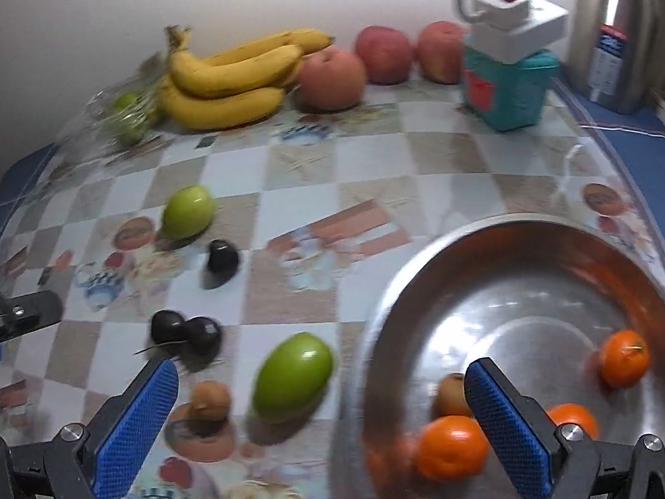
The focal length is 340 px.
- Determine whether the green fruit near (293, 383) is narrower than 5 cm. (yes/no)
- yes
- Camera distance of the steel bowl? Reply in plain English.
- That's 17.5 cm.
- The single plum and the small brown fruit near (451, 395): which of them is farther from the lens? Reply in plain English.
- The single plum, by depth.
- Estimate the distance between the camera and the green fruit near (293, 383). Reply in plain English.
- It's about 16.7 cm away.
